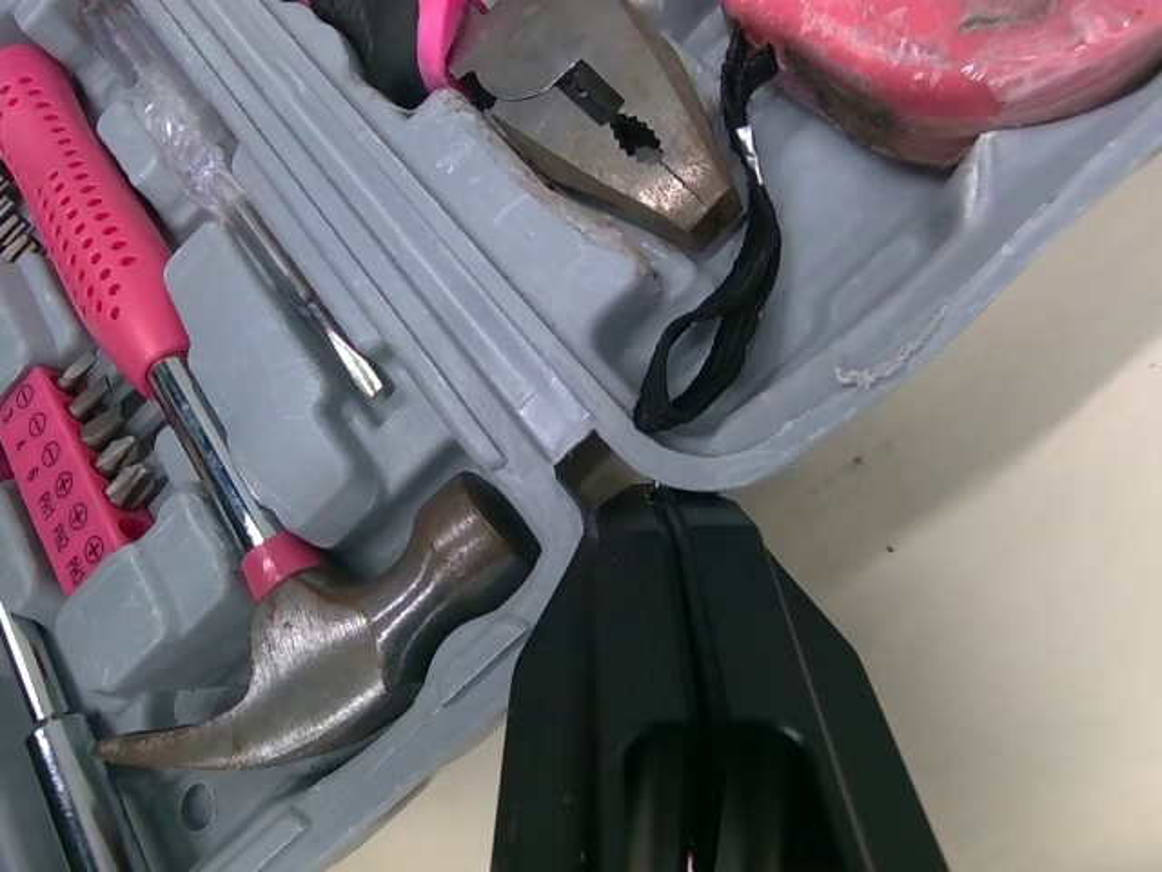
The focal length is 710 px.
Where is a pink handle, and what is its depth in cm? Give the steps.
Pixel: (102, 240)
Edges: (43, 239), (135, 192)
Span in the image = √((135 - 43)² + (239 - 192)²) = 103 px
Actual span ≈ 2.0 cm
Distance = focal length · actual span / span in the image = 710 · 2.0 / 103 = 13.8 cm
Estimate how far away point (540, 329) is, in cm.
10.3
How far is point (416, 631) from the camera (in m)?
0.102
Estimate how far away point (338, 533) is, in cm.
11.3
